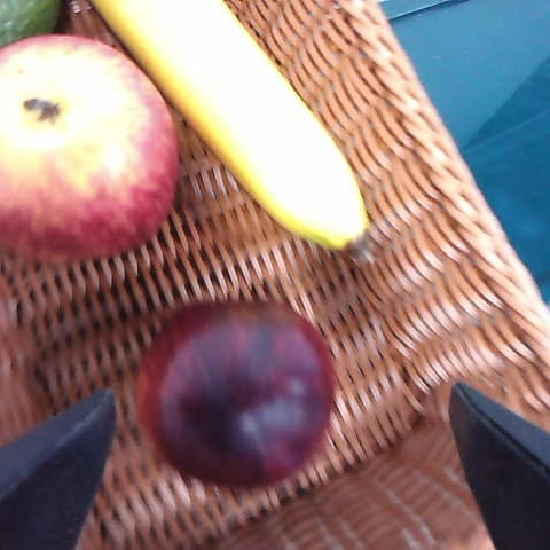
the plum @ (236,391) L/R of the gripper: left
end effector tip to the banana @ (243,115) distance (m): 0.11
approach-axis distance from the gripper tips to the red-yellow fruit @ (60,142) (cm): 5
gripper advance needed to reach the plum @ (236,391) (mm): 18
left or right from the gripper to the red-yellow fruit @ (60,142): left
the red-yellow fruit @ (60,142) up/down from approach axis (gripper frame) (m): up: 0.05
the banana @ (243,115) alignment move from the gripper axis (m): left: 0.02, up: 0.06
